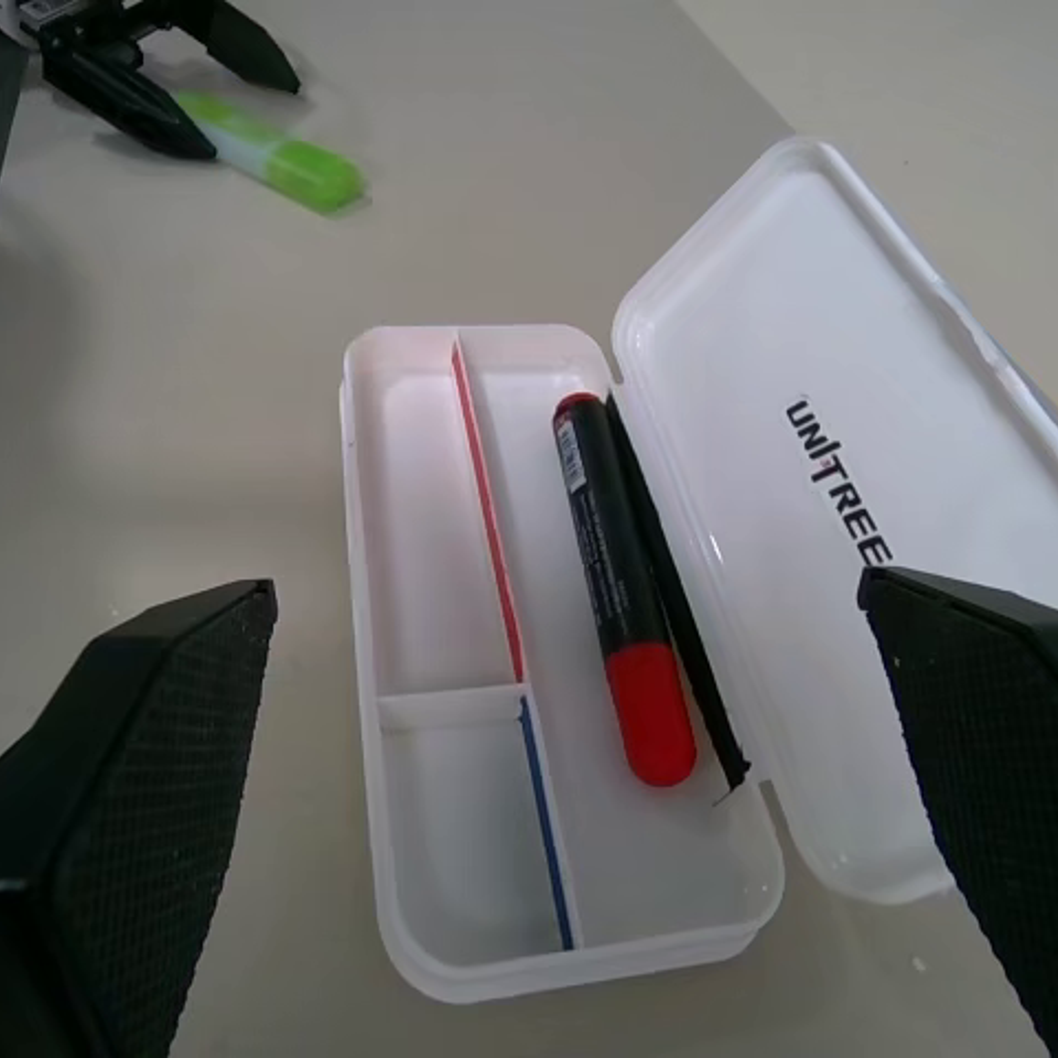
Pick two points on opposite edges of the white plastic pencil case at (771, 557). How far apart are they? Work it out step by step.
Actual size ≈ 15.7 cm
Endpoints: (364, 743), (1056, 428)
Size in the image = sqrt((1056 - 364)^2 + (743 - 428)^2) = 760 px
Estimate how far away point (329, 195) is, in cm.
35.0
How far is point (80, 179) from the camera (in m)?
0.367
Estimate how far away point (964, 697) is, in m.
0.081
